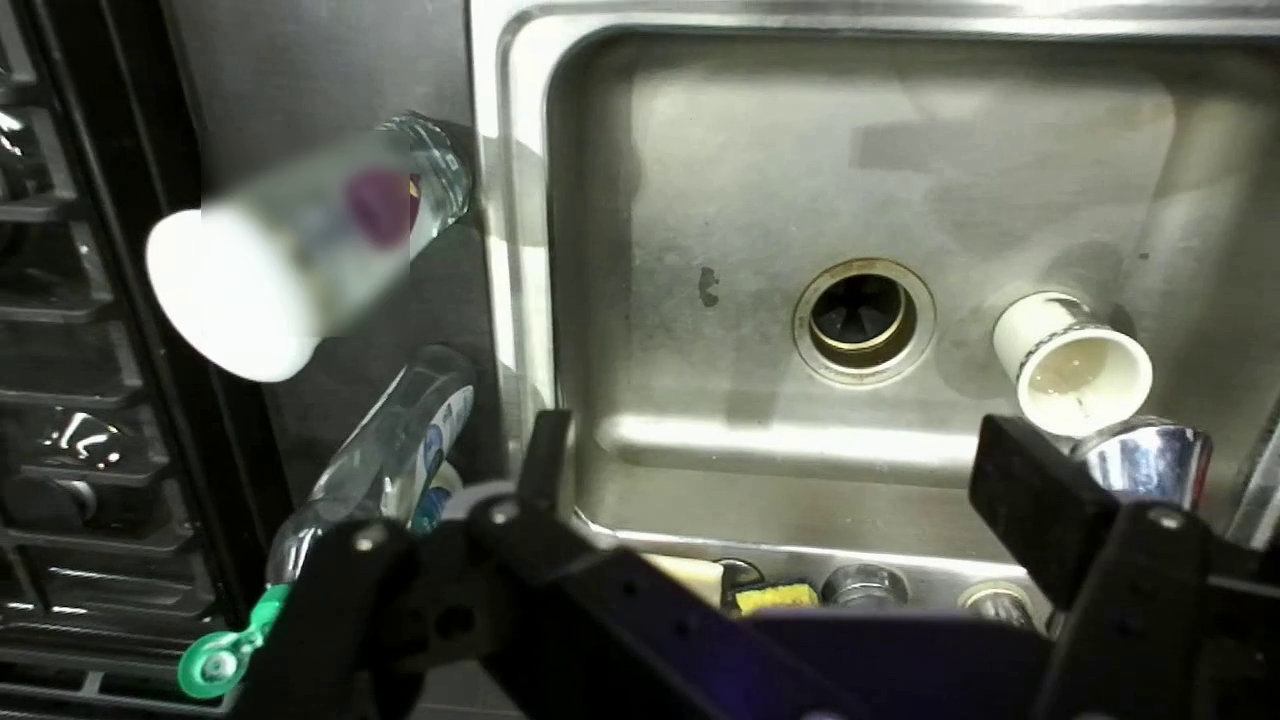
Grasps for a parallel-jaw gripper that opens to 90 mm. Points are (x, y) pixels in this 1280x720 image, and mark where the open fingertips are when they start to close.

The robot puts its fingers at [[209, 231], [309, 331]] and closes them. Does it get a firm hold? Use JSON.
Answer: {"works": false, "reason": "too_narrow"}

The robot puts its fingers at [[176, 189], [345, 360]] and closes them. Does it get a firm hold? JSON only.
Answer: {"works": true}

